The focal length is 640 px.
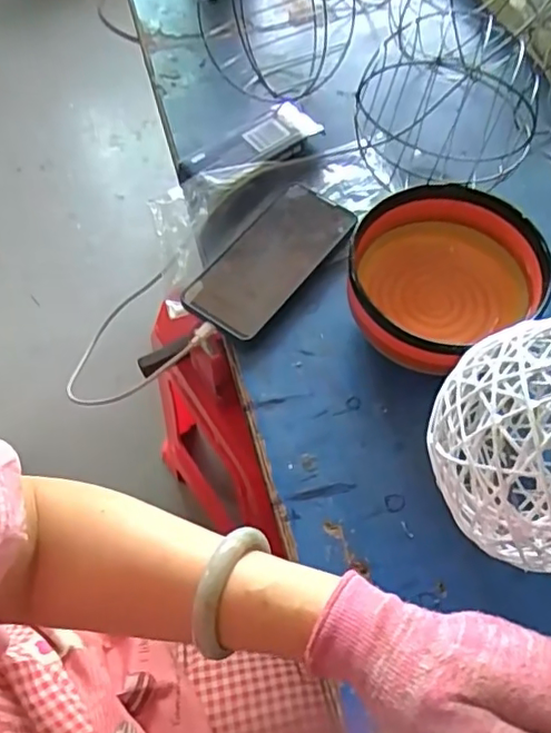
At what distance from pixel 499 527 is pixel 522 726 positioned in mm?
131

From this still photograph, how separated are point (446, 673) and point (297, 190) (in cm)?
46.0

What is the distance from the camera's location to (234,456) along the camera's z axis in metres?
0.767

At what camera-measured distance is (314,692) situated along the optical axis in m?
0.468

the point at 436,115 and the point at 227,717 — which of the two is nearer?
the point at 227,717

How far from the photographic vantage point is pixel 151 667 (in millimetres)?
478

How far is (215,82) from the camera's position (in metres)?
0.715

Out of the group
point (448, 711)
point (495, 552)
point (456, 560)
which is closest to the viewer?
point (448, 711)

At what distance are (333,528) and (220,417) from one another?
356 mm

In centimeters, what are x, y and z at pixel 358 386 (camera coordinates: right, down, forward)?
(6.7, 1.7, 50.9)

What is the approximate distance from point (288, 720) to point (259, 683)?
0.035 metres

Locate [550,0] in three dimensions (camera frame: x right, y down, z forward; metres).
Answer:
(0.286, -0.377, 0.696)

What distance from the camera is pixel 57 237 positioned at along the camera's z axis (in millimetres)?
1698

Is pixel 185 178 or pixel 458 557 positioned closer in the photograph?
pixel 458 557

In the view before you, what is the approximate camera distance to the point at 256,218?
59.9cm

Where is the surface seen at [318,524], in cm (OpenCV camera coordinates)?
(3.2, 11.5, 45.2)

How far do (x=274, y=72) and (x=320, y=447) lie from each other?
0.473 m

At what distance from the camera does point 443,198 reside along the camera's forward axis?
0.526 meters

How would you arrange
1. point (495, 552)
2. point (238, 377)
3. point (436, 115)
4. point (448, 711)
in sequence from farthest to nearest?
point (436, 115) → point (238, 377) → point (495, 552) → point (448, 711)

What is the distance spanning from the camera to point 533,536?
349 millimetres

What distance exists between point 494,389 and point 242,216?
330 millimetres

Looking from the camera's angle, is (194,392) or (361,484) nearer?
(361,484)

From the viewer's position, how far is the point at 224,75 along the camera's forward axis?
70.0cm
